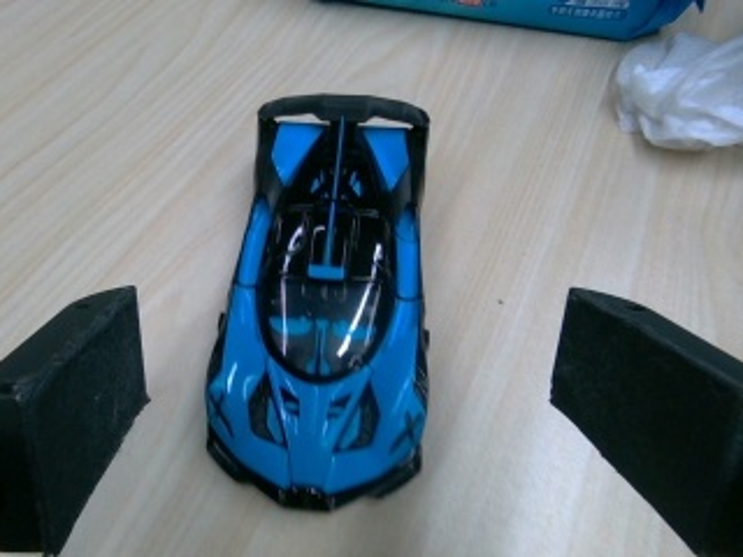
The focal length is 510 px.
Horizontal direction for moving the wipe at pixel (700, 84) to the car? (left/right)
left
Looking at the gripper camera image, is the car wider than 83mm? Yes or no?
No
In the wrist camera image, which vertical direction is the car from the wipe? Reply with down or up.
down
